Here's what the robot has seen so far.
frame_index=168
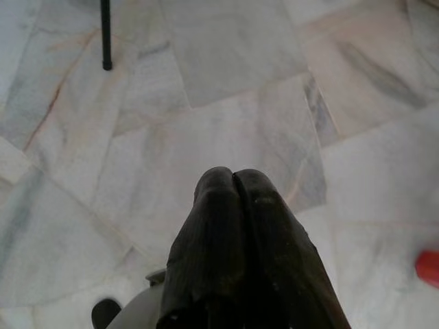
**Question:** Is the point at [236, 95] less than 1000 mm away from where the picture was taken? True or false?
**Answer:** true

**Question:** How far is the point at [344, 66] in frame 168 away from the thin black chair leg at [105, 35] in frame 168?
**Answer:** 600 mm

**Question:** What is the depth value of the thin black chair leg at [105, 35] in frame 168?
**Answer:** 643 mm

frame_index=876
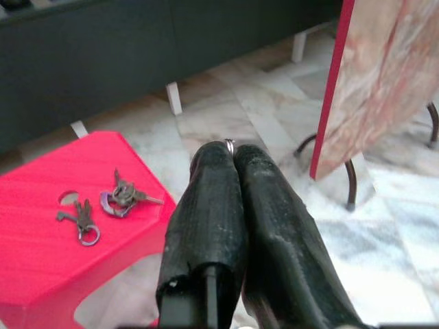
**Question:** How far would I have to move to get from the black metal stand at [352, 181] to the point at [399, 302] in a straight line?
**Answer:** 334 mm

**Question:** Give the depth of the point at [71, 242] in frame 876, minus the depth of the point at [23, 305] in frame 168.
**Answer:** -262 mm

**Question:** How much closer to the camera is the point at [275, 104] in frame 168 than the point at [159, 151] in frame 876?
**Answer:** 404 mm

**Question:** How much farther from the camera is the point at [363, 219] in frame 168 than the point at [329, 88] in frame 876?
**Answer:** 129 mm

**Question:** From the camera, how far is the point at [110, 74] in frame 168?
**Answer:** 725 mm

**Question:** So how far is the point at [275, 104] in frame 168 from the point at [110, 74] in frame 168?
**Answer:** 438 mm

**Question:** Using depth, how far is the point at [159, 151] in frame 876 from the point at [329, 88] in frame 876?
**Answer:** 742 mm

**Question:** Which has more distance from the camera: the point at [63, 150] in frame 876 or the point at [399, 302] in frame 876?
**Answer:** the point at [399, 302] in frame 876

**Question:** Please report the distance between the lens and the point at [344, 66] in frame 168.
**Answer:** 709 mm

